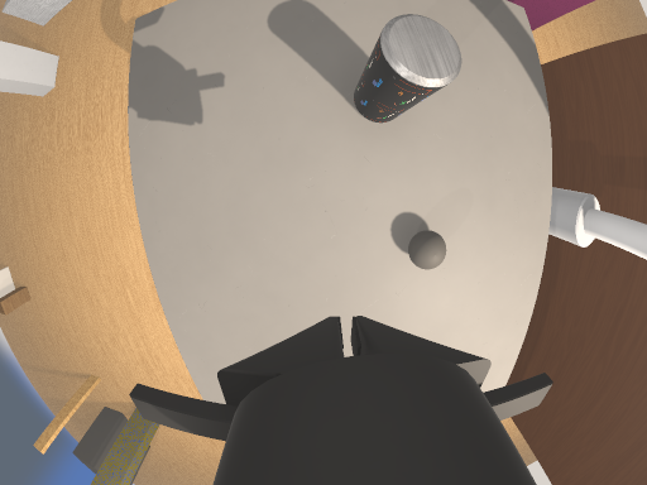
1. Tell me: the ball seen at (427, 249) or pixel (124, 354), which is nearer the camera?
The ball seen at (427, 249)
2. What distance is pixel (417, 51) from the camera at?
11.1cm
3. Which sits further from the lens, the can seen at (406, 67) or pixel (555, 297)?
Pixel (555, 297)
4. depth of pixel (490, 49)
21.3cm
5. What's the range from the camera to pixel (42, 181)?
84.7cm
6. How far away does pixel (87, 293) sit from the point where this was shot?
104.3cm
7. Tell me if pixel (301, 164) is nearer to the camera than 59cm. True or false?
True
